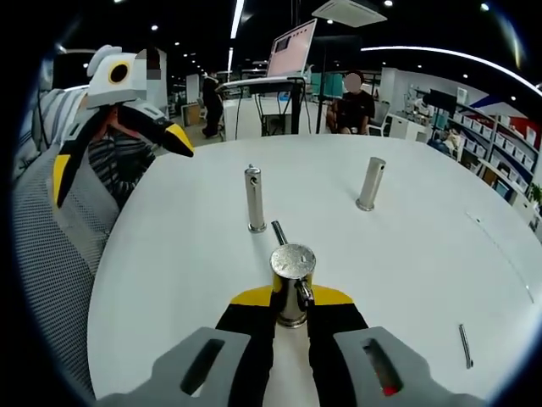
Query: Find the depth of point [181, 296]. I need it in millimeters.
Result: Somewhere near 113 mm.
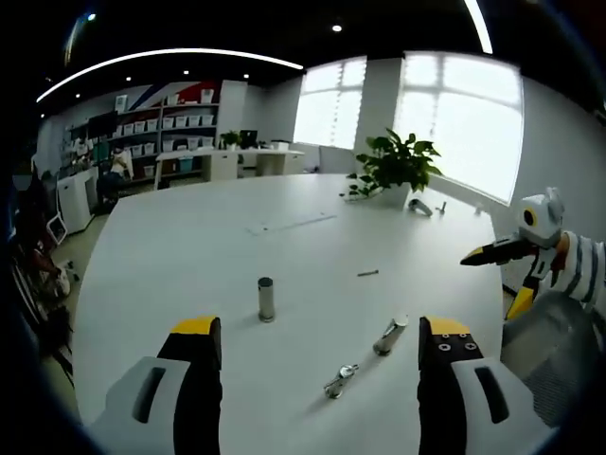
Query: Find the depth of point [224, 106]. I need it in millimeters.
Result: Somewhere near 4017 mm.
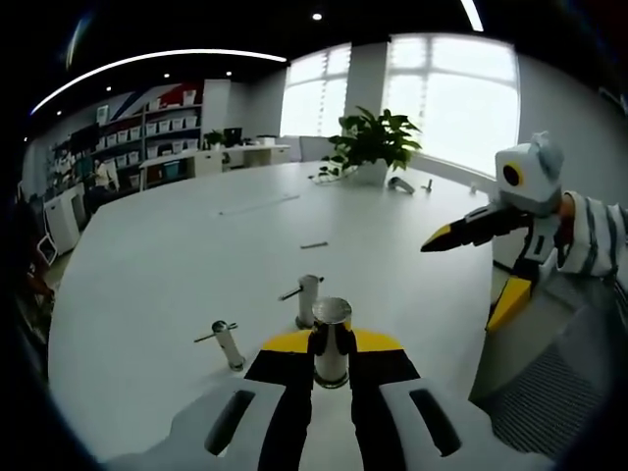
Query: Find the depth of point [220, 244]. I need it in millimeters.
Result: Somewhere near 350 mm.
